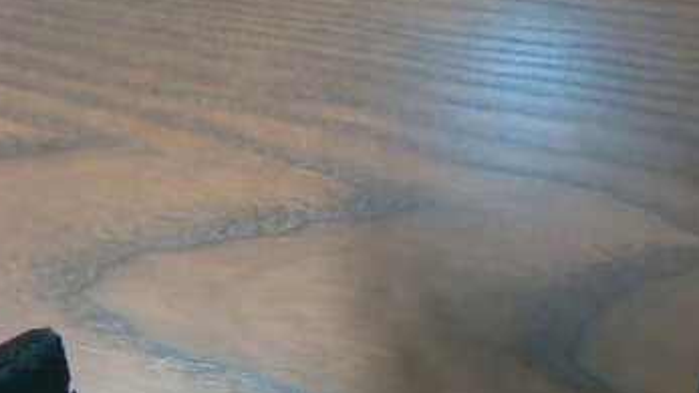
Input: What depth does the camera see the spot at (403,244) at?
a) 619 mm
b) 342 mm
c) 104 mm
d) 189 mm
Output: d
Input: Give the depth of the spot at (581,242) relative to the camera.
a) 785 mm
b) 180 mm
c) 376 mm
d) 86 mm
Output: b
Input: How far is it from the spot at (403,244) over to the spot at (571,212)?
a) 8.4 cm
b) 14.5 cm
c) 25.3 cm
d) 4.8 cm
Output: d
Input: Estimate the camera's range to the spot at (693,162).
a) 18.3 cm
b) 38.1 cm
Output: a
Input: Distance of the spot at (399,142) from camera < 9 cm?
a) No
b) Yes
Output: a
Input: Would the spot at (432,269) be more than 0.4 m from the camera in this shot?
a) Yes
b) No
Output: b
